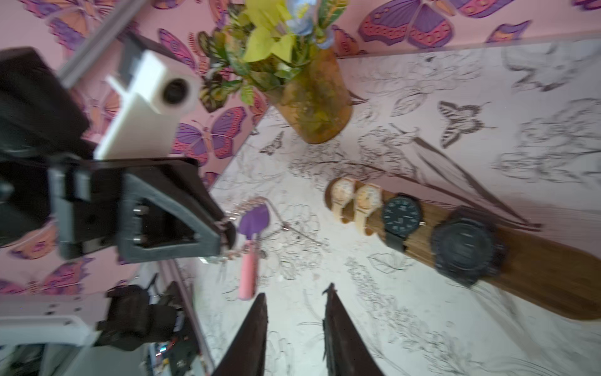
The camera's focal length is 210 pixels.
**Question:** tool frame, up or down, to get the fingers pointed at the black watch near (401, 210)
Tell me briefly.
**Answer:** Move the gripper down.

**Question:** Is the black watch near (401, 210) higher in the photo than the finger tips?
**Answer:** Yes.

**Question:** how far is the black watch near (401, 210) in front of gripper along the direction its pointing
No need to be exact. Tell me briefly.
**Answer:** About 14 centimetres along the axis.

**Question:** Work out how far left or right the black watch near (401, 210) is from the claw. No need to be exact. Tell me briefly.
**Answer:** I'd say 12 centimetres right.

